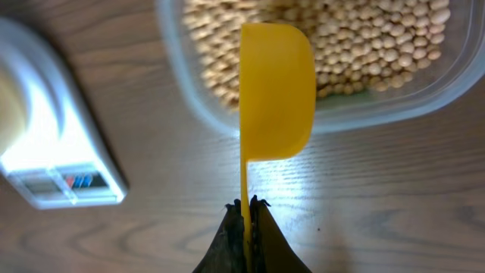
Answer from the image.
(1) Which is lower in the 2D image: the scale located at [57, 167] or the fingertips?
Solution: the fingertips
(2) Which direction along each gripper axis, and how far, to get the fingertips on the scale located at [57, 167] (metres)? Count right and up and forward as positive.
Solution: [-0.214, -0.081, 0.170]
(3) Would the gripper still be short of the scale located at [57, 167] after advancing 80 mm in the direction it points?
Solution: yes
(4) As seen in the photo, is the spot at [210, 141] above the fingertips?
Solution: yes
